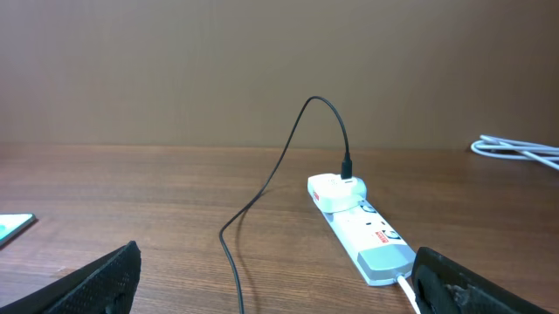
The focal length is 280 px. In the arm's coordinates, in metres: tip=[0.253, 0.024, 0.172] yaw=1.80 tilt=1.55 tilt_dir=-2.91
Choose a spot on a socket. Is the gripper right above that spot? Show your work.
Socket: pixel (360, 226)
Where the gripper would land: below the picture
Offset right in the picture ≈ 0.094 m
Offset up in the picture ≈ 0.206 m
Picture right, in the arm's axes = (cos(yaw), sin(yaw)) = (cos(1.80), sin(1.80)) = (-0.227, 0.974)
Picture up, in the arm's axes = (-sin(yaw), cos(yaw)) = (-0.974, -0.227)
Move = offset right × picture right + offset up × picture up = 0.094 × (-0.227, 0.974) + 0.206 × (-0.974, -0.227) = (-0.222, 0.045) m
New position = tip + move = (0.253, 0.024) + (-0.222, 0.045) = (0.031, 0.069) m
Length of the move = √((-0.222)² + 0.045²) = 0.227 m
Lined up (within 0.02 m)? 0.227 ≥ 0.02, so no
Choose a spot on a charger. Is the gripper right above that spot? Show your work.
Charger: pixel (337, 192)
Where the gripper would land: below the picture
Offset right in the picture ≈ 0.072 m
Offset up in the picture ≈ 0.241 m
Picture right, in the arm's axes = (cos(yaw), sin(yaw)) = (cos(1.80), sin(1.80)) = (-0.227, 0.974)
Picture up, in the arm's axes = (-sin(yaw), cos(yaw)) = (-0.974, -0.227)
Move = offset right × picture right + offset up × picture up = 0.072 × (-0.227, 0.974) + 0.241 × (-0.974, -0.227) = (-0.251, 0.015) m
New position = tip + move = (0.253, 0.024) + (-0.251, 0.015) = (0.002, 0.039) m
Length of the move = √((-0.251)² + 0.015²) = 0.251 m
Lined up (within 0.02 m)? 0.251 ≥ 0.02, so no
